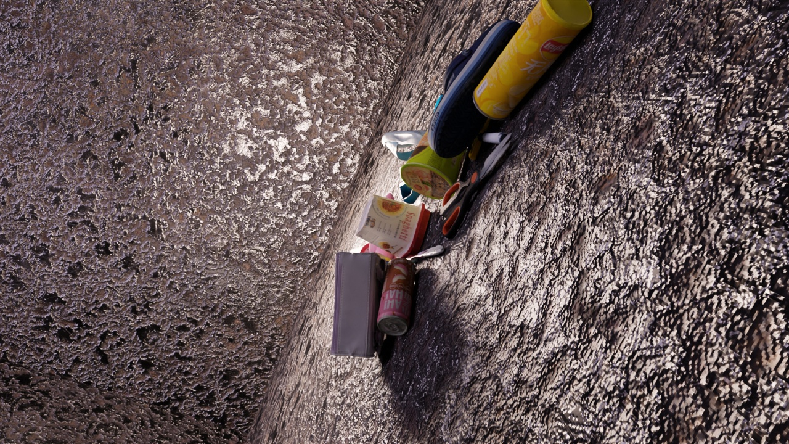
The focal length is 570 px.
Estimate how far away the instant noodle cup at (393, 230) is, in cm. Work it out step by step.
Edge pixels: (361, 218), (425, 235)
Actual size ≈ 13.8 cm
Apparent size = √((425 - 361)² + (235 - 218)²) = 66 px
Distance from the camera = focal length · actual size / apparent size = 570 · 13.8 / 66 = 119.2 cm
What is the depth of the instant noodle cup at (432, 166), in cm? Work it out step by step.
Edge pixels: (463, 150), (439, 199)
Actual size ≈ 10.2 cm
Apparent size = √((463 - 439)² + (199 - 150)²) = 55 px
Distance from the camera = focal length · actual size / apparent size = 570 · 10.2 / 55 = 105.7 cm
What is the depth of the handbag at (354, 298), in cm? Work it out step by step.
Edge pixels: (361, 252), (355, 356)
Actual size ≈ 20.5 cm
Apparent size = √((361 - 355)² + (356 - 252)²) = 104 px
Distance from the camera = focal length · actual size / apparent size = 570 · 20.5 / 104 = 112.4 cm
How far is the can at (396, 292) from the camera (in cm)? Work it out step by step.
Edge pixels: (403, 258), (390, 335)
Actual size ≈ 14.5 cm
Apparent size = √((403 - 390)² + (335 - 258)²) = 78 px
Distance from the camera = focal length · actual size / apparent size = 570 · 14.5 / 78 = 106.0 cm
